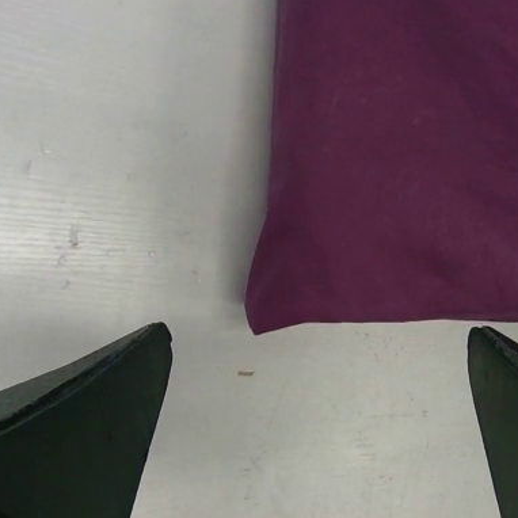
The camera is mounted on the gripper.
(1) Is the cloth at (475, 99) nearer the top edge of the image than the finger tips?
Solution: Yes.
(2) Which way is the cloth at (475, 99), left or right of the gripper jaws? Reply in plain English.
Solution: From what I can see, right.
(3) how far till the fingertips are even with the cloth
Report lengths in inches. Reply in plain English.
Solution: Something like 9.2 inches.
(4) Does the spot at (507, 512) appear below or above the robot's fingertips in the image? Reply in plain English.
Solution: The spot at (507, 512) appears below the robot's fingertips in the image.
